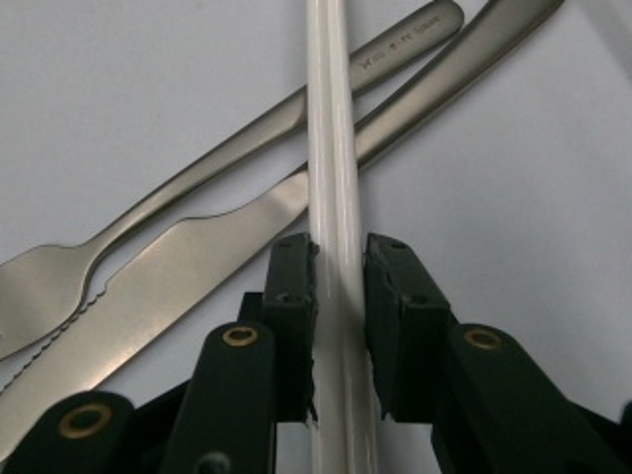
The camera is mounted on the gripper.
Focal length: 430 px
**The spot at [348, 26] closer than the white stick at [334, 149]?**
No

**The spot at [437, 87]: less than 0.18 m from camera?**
Yes

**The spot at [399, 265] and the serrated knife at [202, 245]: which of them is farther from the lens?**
serrated knife at [202, 245]

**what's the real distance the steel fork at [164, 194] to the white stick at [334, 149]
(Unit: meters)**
0.048

